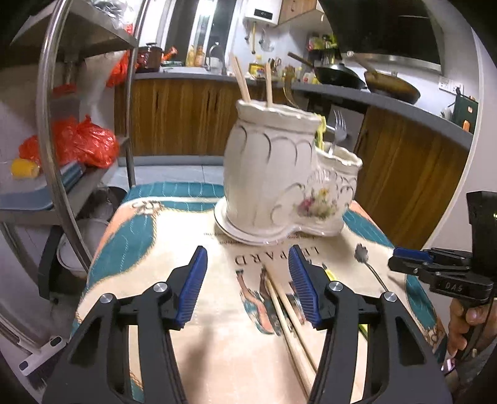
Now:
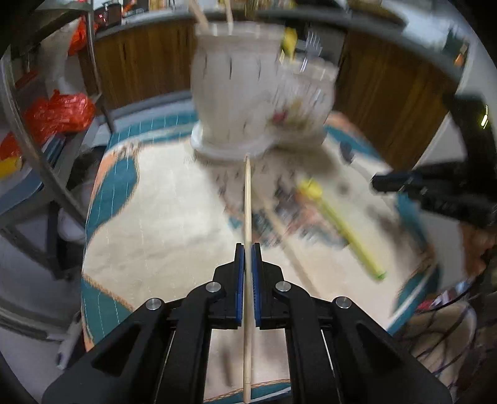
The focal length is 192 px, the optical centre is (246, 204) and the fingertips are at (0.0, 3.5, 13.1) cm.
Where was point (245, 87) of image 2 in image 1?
[280, 172]
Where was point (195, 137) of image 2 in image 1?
[219, 212]
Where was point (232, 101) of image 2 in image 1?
[266, 186]
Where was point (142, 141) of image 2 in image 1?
[163, 202]
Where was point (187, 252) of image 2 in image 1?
[197, 329]
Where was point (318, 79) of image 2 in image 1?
[346, 168]
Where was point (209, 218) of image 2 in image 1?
[222, 298]
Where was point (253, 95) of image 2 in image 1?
[286, 181]
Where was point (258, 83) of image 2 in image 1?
[293, 170]
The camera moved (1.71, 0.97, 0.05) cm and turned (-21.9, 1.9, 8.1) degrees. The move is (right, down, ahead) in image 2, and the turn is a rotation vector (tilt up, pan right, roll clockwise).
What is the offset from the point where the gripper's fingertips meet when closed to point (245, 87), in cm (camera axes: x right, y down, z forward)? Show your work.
In image 1: (280, 172)
Lens distortion: significant, but it mostly cancels in the depth
With the camera's turn undone = (280, 172) rotated by (21.9, -1.9, -8.1) degrees = (267, 83)
Disparity in x = 267 − 245 = 22 px
Pixels from centre = 267 − 246 = 21 px
Depth = (focal length × move right − pixels from centre × move ahead) ÷ disparity = (192 × 1.71 − 21 × 0.05) ÷ 22 = (328.32 − 1.05) ÷ 22 = 327.27 ÷ 22 = 14.9 cm
Right of the camera ≈ -0.1 cm
Down from the camera ≈ -10.4 cm
Offset = (right, down, depth) − fingertips = (-0.1, -10.4, 14.9) − (0.0, 3.5, 13.1) = (-0.1, -13.9, 1.8) cm
Would closing now pinch that exact spot? no
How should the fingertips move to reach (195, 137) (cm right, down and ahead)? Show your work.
In image 1: (219, 212)
Lens distortion: too large to triangulate
Estimated depth ≈ 22.1 cm
Right of the camera ≈ -6.3 cm
Down from the camera ≈ -8.2 cm
Offset = (right, down, depth) − fingertips = (-6.3, -8.2, 22.1) − (0.0, 3.5, 13.1) = (-6.3, -11.7, 9.0) cm
Would closing now pinch that exact spot? no
